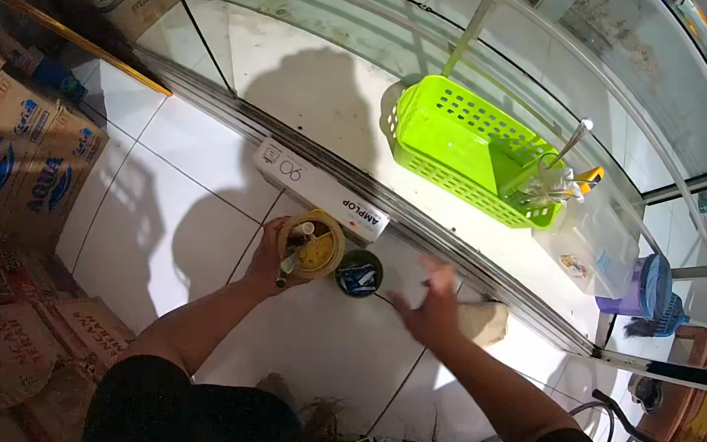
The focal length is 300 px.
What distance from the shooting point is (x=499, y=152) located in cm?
47.7

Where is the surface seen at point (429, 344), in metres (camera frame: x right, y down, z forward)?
(0.098, 0.158, 0.358)

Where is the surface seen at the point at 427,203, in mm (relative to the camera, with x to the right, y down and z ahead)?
(114, -28, 460)

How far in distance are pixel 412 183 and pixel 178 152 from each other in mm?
484

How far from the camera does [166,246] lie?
542mm

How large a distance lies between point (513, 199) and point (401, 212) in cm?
18.7

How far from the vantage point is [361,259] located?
1.644 ft

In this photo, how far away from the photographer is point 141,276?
529 mm

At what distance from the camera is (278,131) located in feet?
1.515

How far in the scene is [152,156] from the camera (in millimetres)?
563

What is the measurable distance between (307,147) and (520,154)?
0.353m

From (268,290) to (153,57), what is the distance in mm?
532

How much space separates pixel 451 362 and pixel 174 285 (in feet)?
1.722

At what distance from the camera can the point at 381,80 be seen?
48.4 centimetres

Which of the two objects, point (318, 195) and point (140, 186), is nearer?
point (318, 195)

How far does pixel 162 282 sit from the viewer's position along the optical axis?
1.733 ft

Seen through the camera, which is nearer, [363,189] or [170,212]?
[363,189]

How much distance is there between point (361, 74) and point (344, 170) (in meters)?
0.182

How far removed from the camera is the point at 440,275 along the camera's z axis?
365 millimetres

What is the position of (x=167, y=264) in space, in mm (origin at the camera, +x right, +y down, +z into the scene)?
(-384, 86, 534)
